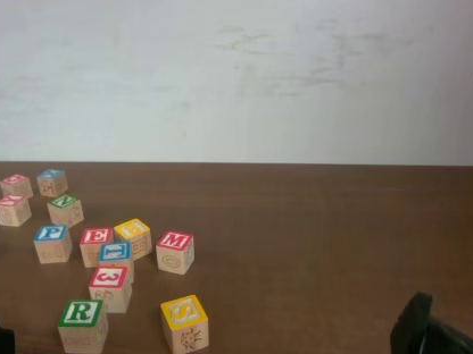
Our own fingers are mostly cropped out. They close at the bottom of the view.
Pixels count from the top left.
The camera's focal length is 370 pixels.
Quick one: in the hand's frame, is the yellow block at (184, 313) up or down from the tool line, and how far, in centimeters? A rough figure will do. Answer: 13 down
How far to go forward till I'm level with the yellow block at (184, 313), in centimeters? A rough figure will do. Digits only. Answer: 16
